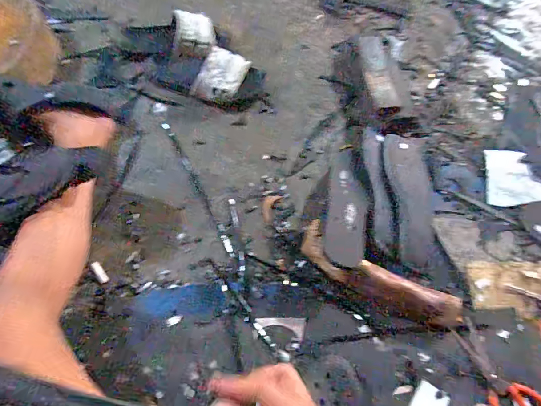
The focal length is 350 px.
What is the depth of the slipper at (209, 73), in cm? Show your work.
Edge pixels: (166, 62), (264, 93)
Physical size across the view: about 21.6 cm
Apparent size = sqrt((264 - 166)^2 + (93 - 62)^2) = 103 px
Distance = focal length * physical size / apparent size = 350 * 21.6 / 103 = 73.4 cm
